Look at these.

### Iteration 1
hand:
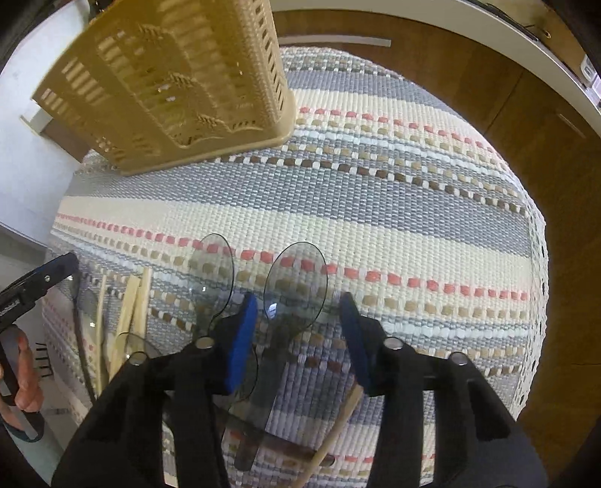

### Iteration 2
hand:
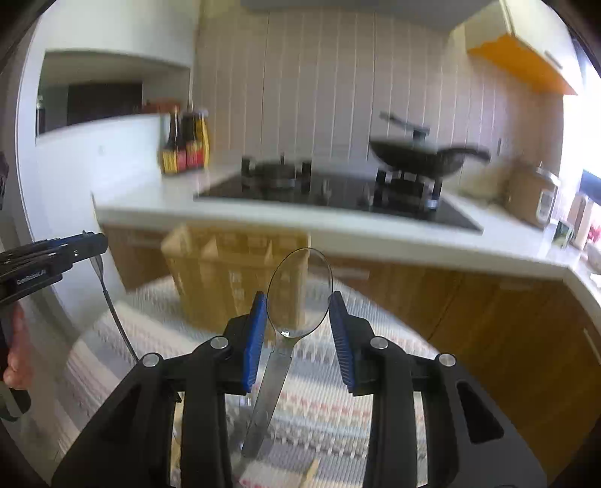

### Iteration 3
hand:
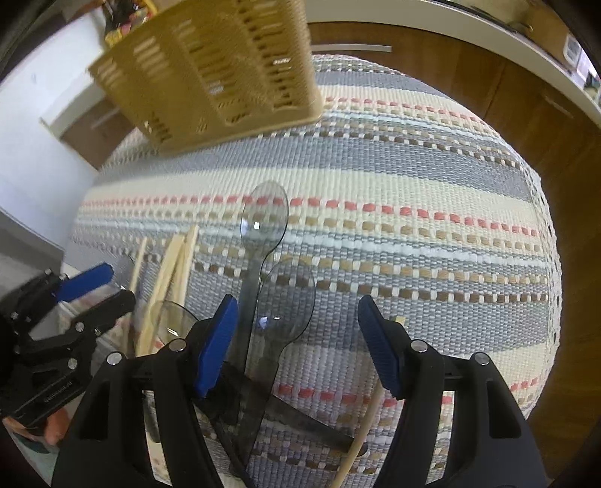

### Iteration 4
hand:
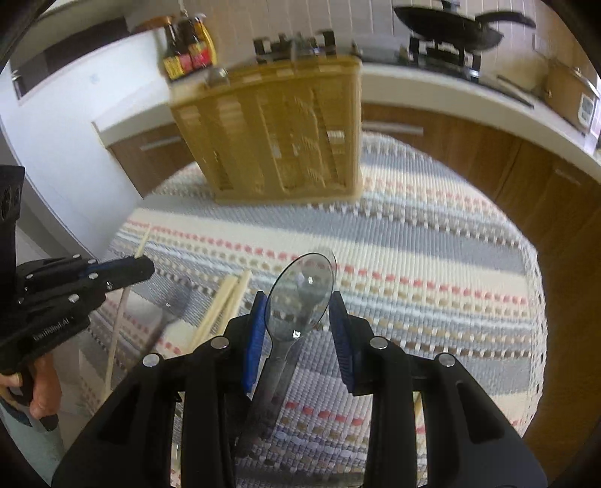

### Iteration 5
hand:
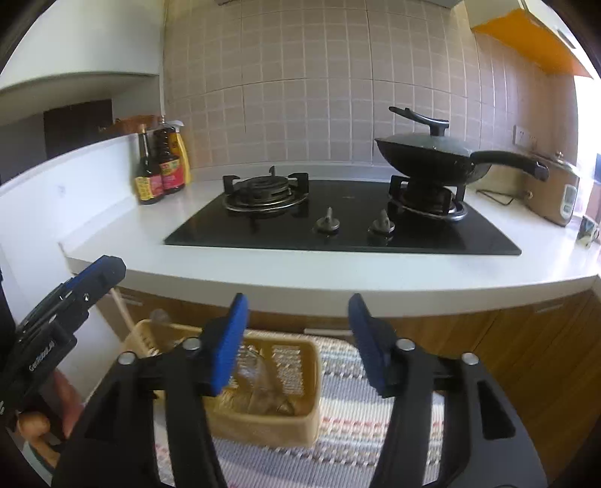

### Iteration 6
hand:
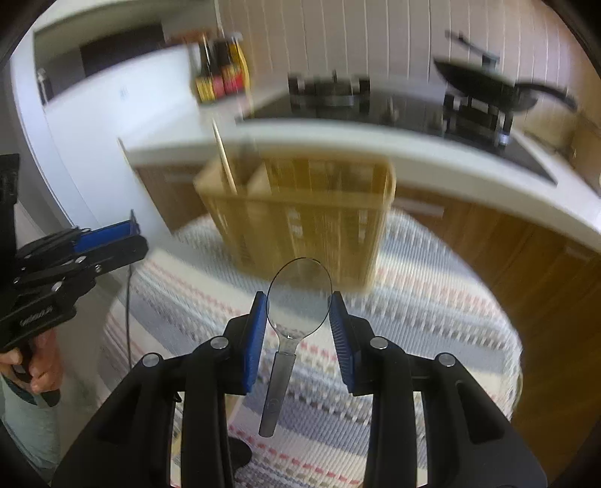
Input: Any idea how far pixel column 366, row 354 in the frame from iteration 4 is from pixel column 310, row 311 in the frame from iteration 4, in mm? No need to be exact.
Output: 111
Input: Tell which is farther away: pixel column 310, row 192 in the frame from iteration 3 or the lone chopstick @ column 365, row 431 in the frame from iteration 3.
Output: pixel column 310, row 192 in the frame from iteration 3
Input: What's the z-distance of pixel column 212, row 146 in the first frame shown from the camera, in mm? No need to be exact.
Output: 155
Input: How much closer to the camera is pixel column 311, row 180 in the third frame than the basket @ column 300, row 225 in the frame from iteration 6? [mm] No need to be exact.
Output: 36
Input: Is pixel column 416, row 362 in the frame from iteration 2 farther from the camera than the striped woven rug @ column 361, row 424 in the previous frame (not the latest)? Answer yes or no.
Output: No
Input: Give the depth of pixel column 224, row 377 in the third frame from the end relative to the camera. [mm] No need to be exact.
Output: 65
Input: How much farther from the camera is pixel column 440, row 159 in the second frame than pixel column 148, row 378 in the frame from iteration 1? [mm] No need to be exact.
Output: 402
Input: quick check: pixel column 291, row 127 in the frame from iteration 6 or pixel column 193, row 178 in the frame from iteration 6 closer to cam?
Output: pixel column 291, row 127 in the frame from iteration 6
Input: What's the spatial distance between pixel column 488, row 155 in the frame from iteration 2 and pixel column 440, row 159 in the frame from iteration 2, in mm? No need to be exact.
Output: 177
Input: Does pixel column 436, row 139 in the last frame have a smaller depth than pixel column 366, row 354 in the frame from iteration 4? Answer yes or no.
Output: No
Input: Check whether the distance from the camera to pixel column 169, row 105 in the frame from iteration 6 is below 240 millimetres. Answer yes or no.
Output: No
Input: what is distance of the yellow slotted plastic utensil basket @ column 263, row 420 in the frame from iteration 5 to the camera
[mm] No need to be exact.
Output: 118
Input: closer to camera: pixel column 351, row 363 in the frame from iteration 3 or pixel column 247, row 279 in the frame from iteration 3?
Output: pixel column 351, row 363 in the frame from iteration 3
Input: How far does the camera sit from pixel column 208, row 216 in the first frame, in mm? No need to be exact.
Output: 153
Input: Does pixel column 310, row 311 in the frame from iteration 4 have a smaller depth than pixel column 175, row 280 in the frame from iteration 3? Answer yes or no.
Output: No
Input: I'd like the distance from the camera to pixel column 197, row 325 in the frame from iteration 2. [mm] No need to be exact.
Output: 329
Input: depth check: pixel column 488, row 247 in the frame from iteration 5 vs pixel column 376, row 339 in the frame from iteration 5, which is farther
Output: pixel column 488, row 247 in the frame from iteration 5
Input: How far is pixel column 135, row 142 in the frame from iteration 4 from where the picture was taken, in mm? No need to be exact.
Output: 430
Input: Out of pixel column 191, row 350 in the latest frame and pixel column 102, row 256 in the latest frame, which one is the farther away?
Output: pixel column 191, row 350 in the latest frame
